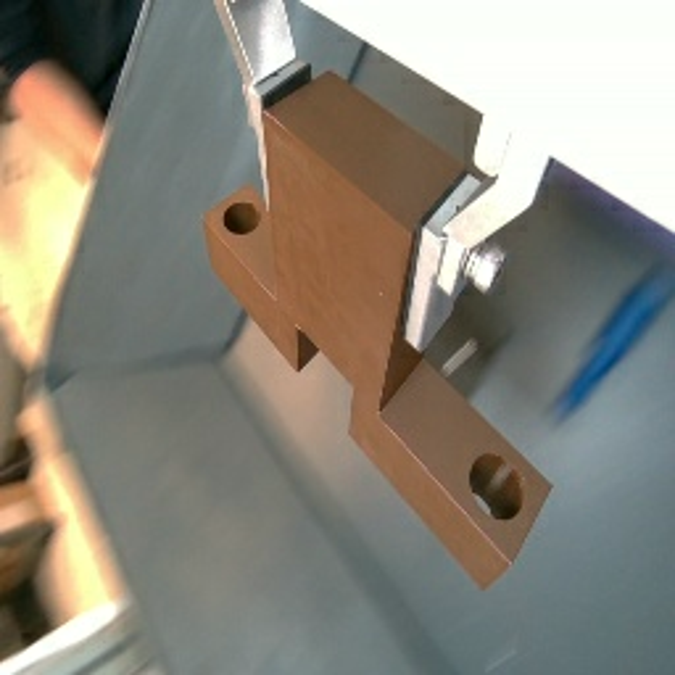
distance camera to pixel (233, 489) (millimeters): 480
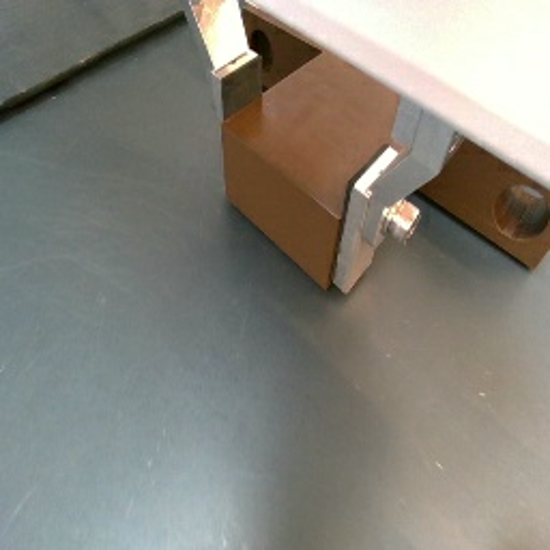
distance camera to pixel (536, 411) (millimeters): 115
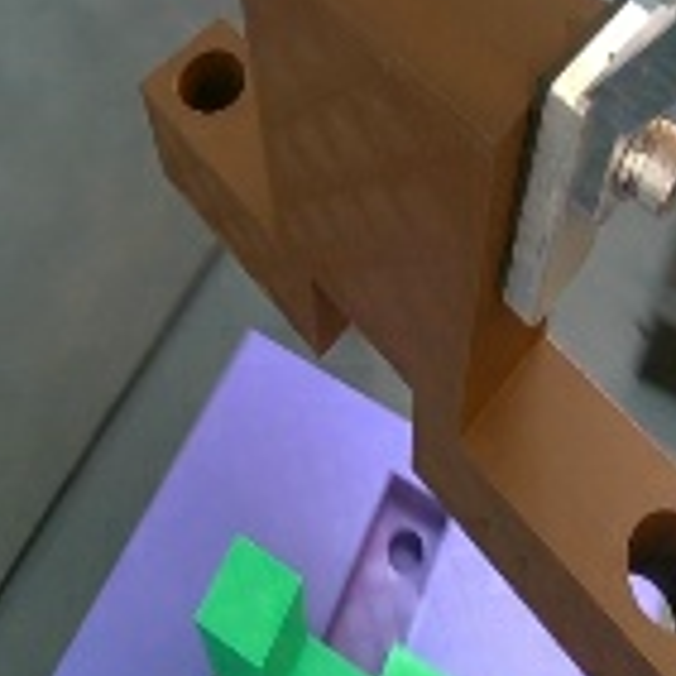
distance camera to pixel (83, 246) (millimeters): 445
